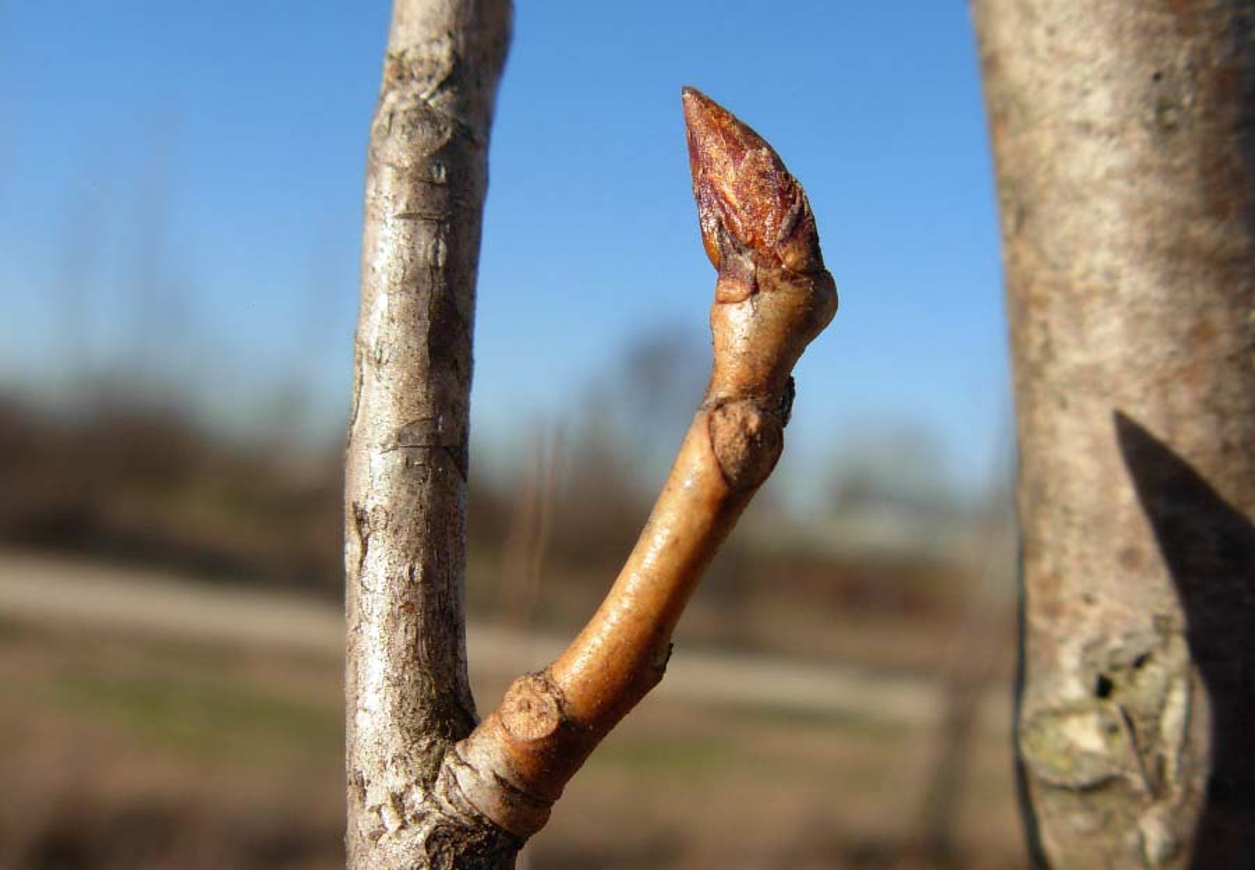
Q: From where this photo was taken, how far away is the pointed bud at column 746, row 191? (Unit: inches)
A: ~4 inches.
